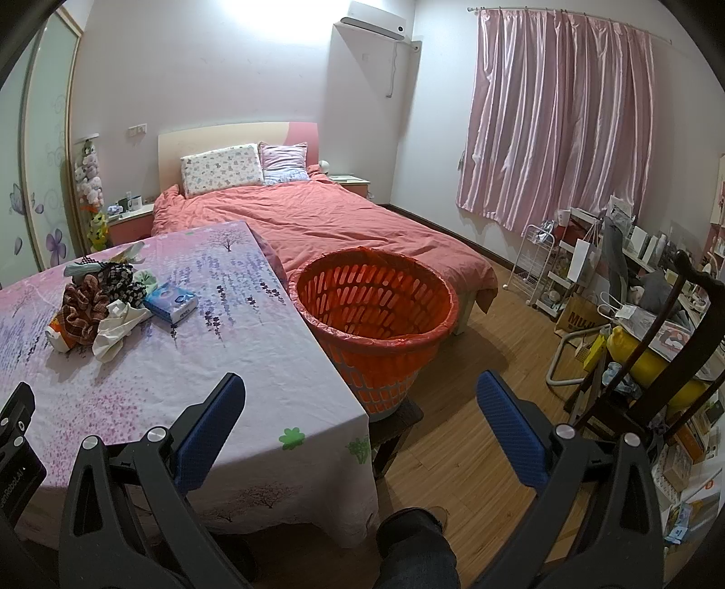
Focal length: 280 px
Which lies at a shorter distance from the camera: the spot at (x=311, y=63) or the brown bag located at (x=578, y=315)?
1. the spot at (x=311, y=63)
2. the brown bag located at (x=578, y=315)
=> 2
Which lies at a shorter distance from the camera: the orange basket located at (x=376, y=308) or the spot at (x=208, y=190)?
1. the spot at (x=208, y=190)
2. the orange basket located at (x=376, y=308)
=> 2
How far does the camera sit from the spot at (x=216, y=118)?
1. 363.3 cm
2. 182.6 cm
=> 2
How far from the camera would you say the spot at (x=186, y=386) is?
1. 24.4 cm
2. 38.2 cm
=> 1
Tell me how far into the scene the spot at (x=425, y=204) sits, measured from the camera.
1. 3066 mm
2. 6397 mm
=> 1
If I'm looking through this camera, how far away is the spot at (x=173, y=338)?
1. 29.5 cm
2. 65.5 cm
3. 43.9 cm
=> 1
